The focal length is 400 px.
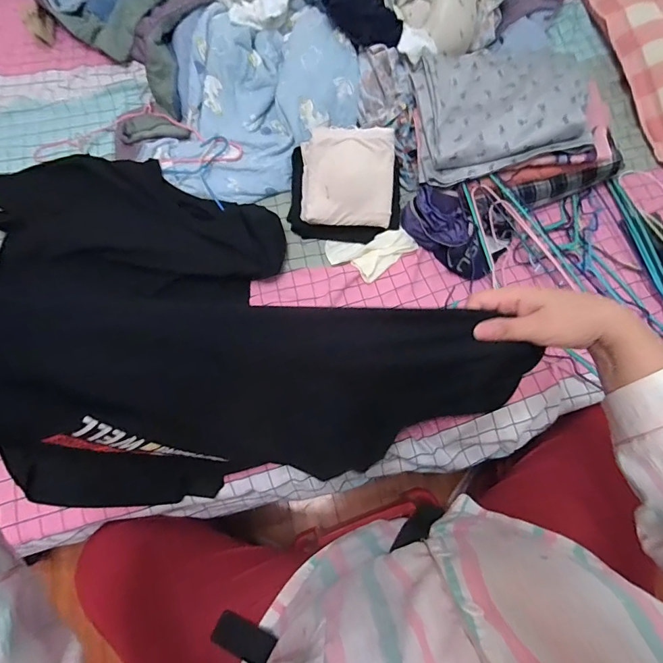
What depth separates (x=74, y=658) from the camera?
299 millimetres

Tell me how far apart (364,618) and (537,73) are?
83.9 centimetres

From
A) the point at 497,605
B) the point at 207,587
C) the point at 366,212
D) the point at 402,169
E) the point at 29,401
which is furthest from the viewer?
the point at 402,169

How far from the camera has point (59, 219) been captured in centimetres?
71.9

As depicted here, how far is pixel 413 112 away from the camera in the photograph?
2.530ft

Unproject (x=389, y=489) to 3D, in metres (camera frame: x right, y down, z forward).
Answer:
(0.154, 0.423, 1.080)

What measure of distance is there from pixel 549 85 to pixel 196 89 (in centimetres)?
65.1

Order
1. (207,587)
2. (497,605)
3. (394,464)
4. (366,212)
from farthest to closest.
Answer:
(366,212) → (394,464) → (207,587) → (497,605)

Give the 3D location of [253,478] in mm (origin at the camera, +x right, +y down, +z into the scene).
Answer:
(-119, 224, 617)

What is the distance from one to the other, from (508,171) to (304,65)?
0.42m

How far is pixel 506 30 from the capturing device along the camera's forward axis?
86.9 centimetres

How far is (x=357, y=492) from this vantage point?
3.576 ft

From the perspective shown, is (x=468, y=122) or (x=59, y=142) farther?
(x=59, y=142)

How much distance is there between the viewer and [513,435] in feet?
2.15

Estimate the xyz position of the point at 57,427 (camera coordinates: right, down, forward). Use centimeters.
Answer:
(-22.1, 7.7, 32.5)

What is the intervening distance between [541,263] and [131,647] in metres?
0.81

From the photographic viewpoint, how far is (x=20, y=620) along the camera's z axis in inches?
10.84

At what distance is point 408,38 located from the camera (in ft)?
2.44

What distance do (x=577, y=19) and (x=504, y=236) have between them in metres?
0.66

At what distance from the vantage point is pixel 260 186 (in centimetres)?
78.2

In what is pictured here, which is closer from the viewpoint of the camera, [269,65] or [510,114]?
[510,114]

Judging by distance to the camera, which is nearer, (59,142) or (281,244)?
(281,244)

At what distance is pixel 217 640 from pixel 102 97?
1010mm
